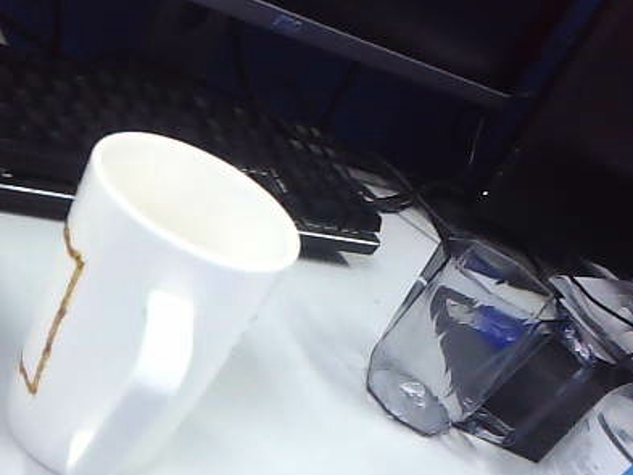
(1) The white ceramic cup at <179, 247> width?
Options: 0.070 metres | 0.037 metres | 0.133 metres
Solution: 0.070 metres
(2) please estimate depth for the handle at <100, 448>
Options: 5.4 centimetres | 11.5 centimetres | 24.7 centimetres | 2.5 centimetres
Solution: 24.7 centimetres
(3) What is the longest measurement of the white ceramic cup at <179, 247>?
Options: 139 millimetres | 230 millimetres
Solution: 139 millimetres
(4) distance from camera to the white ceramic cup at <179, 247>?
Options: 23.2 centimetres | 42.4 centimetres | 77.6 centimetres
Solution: 23.2 centimetres
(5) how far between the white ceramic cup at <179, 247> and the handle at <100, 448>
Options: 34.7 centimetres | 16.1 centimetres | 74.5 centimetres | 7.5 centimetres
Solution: 7.5 centimetres
